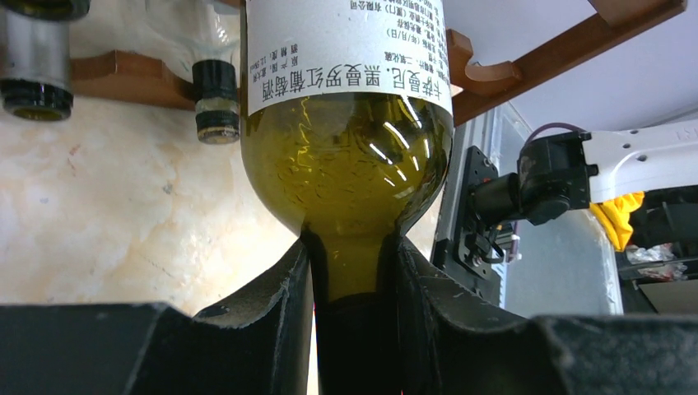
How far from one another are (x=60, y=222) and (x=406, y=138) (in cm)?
21.2

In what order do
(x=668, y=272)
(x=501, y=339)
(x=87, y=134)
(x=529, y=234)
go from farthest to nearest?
(x=668, y=272) → (x=529, y=234) → (x=87, y=134) → (x=501, y=339)

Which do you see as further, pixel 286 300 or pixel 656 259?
pixel 656 259

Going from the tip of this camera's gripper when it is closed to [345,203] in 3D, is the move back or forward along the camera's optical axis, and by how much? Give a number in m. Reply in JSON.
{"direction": "back", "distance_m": 0.047}

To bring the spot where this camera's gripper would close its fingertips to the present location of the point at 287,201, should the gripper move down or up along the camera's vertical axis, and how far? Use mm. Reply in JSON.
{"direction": "up", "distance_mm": 18}

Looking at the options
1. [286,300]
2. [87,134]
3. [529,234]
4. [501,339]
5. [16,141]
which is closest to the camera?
[501,339]

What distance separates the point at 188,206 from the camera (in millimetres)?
251

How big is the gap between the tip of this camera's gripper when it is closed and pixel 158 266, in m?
0.151

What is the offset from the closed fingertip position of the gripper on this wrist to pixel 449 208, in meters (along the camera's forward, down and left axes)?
(0.314, -0.005, -0.122)

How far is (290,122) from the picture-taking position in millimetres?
96

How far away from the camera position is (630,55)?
0.579 metres

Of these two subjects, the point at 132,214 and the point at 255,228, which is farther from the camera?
the point at 255,228

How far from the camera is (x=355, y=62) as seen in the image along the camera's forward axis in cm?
9.4

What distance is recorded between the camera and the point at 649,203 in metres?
3.068

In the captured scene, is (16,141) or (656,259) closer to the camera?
(16,141)

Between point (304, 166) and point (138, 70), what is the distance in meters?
0.179

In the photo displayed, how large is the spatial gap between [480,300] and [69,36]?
0.866ft

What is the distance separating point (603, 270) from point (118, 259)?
908mm

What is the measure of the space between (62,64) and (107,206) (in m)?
0.083

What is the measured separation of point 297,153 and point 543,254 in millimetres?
617

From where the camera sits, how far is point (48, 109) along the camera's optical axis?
18.1cm

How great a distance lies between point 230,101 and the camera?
24.1 centimetres

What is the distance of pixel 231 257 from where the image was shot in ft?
0.852

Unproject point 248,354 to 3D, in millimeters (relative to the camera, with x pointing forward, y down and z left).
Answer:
(52, 23, 16)

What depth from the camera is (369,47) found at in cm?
9.5

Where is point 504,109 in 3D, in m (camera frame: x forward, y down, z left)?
(0.675, -0.169, -0.286)

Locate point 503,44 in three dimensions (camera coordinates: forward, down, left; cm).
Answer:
(62.2, -26.9, -26.2)
